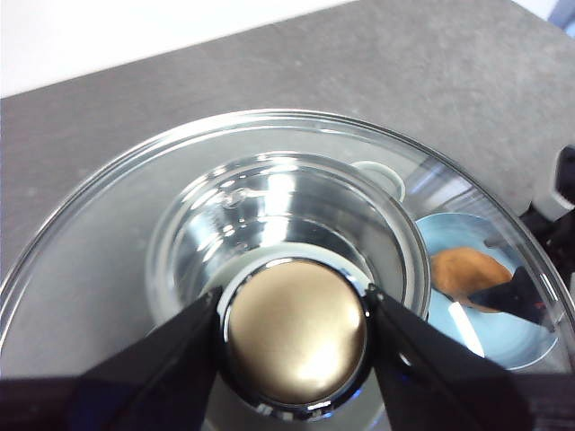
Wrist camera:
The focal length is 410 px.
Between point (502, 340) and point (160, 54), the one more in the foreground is point (502, 340).
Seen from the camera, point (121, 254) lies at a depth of 19.8 cm.
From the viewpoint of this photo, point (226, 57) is 73.1 cm away.
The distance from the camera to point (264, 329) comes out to 10.4 cm.
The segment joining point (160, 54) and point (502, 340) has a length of 69.4 cm.
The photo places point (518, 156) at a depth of 63.3 cm.
